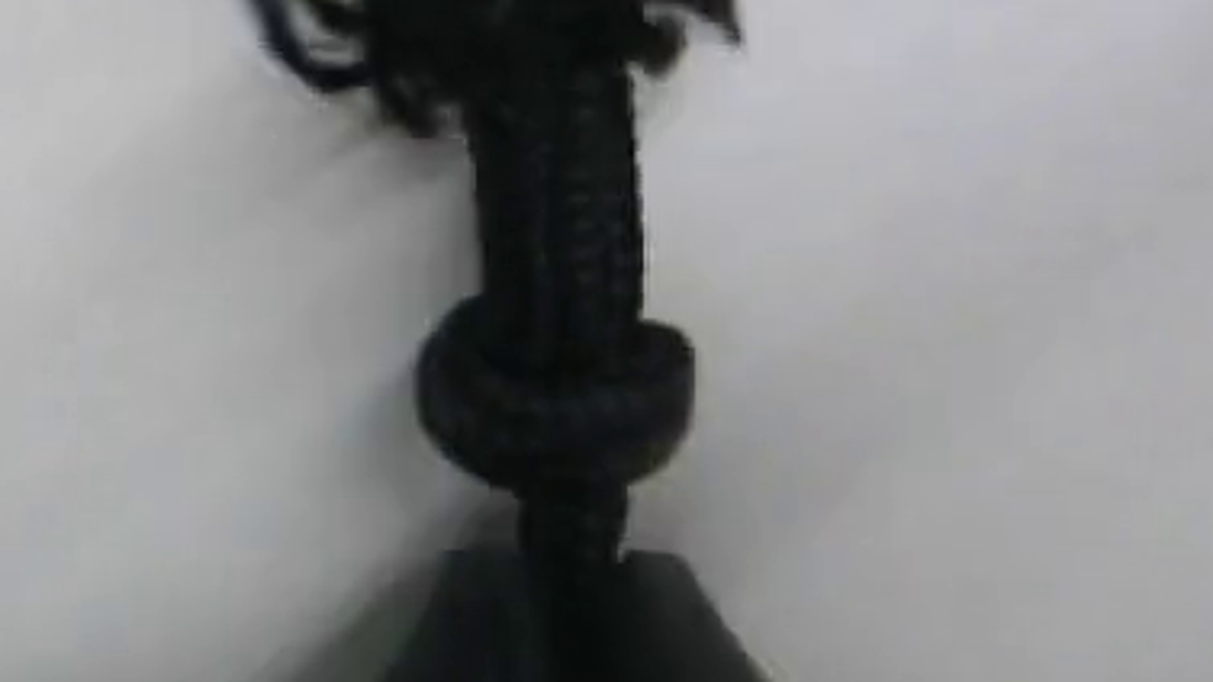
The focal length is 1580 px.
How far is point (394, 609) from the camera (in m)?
0.129
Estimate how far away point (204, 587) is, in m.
0.128
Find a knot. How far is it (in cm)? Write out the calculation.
Pixel: (587, 429)
Endpoints: (419, 387), (687, 421)
Apparent size = √((687 - 419)² + (421 - 387)²) = 270 px
Physical size ≈ 2.0 cm
Distance = focal length × physical size / apparent size = 1580 × 2.0 / 270 = 11.7 cm
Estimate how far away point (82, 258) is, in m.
0.128
